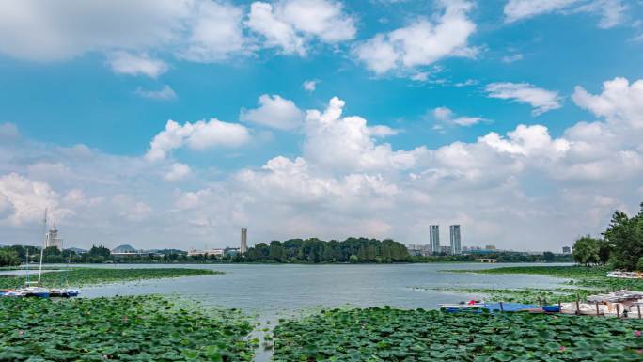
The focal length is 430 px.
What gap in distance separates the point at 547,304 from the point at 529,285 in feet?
81.1

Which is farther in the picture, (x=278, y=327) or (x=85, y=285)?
(x=85, y=285)

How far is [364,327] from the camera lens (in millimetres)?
17812

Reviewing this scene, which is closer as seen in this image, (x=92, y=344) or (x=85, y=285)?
(x=92, y=344)

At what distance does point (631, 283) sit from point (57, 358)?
153 ft

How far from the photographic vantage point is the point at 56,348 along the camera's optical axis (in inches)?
512

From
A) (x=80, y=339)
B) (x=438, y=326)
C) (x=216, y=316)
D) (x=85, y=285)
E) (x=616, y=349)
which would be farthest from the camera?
(x=85, y=285)

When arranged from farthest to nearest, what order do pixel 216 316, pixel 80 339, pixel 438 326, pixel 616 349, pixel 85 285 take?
1. pixel 85 285
2. pixel 216 316
3. pixel 438 326
4. pixel 80 339
5. pixel 616 349

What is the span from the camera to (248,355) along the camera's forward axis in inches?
561

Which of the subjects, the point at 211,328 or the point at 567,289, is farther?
the point at 567,289

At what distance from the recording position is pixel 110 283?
53.6 m

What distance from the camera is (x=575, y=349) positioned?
1261 centimetres

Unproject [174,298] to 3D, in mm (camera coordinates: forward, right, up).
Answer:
(34906, -11900, -9504)

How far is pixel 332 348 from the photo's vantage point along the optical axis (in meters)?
13.9

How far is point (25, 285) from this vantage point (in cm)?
4191

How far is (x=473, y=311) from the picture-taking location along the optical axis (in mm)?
21156

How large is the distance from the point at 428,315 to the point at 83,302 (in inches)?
833

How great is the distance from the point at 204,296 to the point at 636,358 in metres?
33.7

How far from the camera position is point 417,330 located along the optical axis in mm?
16562

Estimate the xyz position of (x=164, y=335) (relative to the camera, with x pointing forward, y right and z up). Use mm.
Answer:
(15406, -5621, -5504)

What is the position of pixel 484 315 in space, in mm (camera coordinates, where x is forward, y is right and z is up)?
(19562, 7393, -6094)

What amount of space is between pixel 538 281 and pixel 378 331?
46.7 metres

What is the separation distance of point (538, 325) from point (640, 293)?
524 inches
